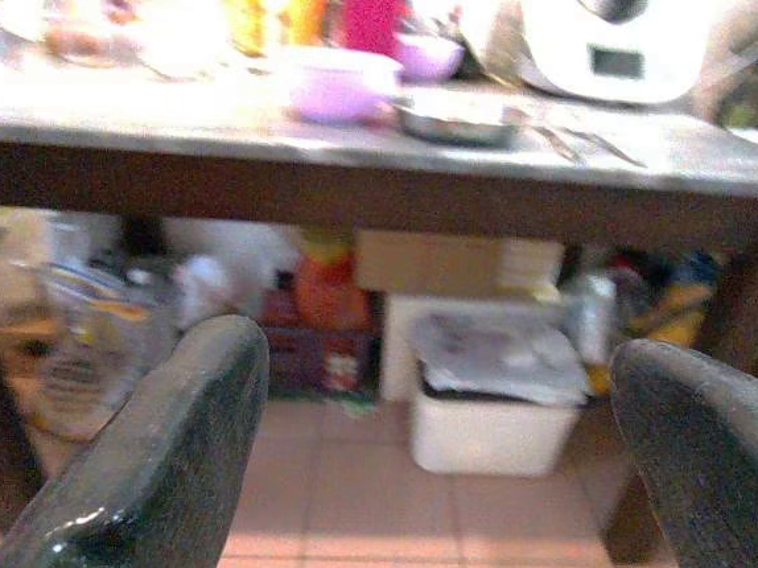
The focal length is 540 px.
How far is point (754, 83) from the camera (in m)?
1.048
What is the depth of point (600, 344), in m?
1.074
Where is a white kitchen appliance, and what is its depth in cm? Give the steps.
Location: (633, 52)
Opposite edges: (528, 52), (704, 52)
Apparent size = 704 - 528 = 176 px
True size ≈ 28.8 cm
Depth = focal length · true size / apparent size = 540 · 28.8 / 176 = 88.4 cm
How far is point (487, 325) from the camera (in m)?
1.099
